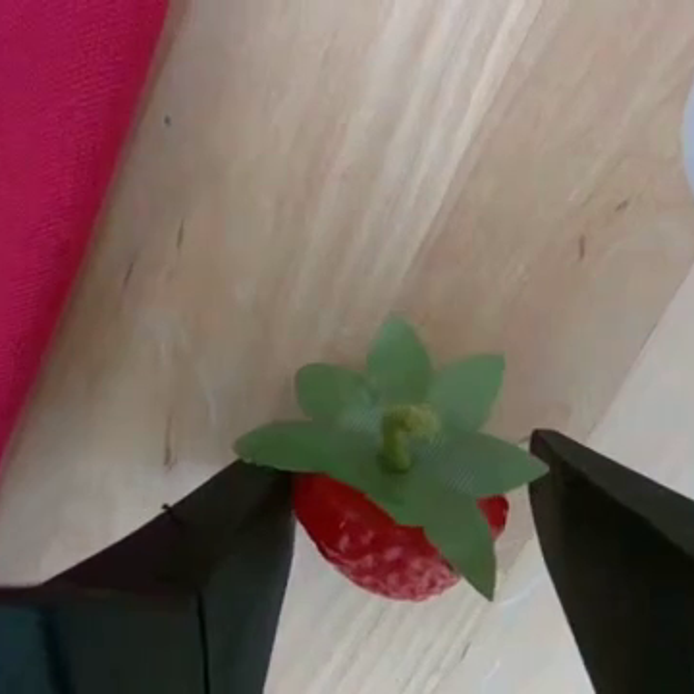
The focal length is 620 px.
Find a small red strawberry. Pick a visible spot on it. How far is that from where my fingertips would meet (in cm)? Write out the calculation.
Where the fingertips would meet: pixel (411, 456), depth ≈ 10.9 cm
Small red strawberry: pixel (396, 525), depth ≈ 8.9 cm
Ahead = object depth − fingertip depth = 8.9 − 10.9 = -2.0 cm
Right of the fingertips ≈ -0.4 cm
Down from the fingertips ≈ 0.6 cm
Total distance = √(ahead² + right² + down²) = √((-2.0)² + (-0.4)² + 0.6²) = 2.1 cm
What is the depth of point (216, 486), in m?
0.081
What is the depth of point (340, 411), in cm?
9.8
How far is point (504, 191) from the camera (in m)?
0.101
